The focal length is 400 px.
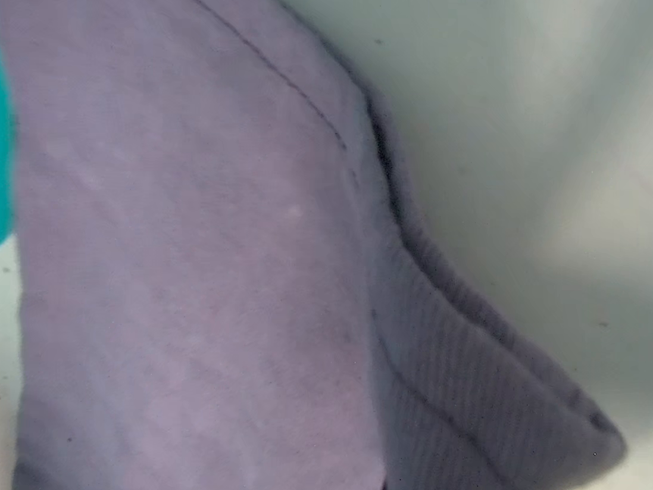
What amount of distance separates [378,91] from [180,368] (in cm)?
12.2

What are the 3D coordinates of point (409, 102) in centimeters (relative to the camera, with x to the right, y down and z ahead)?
(2.1, -3.3, 9.6)

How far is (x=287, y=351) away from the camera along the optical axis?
130mm

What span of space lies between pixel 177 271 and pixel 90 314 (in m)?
0.073

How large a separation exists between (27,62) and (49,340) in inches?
4.80

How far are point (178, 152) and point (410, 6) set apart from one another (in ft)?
0.277

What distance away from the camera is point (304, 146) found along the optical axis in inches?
4.33

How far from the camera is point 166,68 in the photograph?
0.439 feet

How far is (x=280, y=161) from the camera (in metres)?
0.115

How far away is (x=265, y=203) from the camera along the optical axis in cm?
12.2

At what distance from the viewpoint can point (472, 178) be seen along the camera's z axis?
9.1cm

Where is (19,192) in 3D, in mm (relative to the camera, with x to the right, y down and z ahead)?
(-131, -22, 211)

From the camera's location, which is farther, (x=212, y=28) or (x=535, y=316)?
(x=212, y=28)

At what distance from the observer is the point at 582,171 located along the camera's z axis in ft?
0.248

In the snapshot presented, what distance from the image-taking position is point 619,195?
0.072m

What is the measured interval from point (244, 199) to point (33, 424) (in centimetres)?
22.5

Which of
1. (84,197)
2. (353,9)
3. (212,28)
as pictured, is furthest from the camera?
(84,197)

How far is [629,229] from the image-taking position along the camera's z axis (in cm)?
7.2

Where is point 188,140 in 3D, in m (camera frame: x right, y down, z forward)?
(-0.040, -0.030, 0.135)

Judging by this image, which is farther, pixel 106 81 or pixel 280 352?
pixel 106 81

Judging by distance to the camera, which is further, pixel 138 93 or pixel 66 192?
pixel 66 192

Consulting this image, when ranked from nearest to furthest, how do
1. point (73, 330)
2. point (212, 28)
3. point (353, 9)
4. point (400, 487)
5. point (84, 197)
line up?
point (400, 487) → point (353, 9) → point (212, 28) → point (84, 197) → point (73, 330)
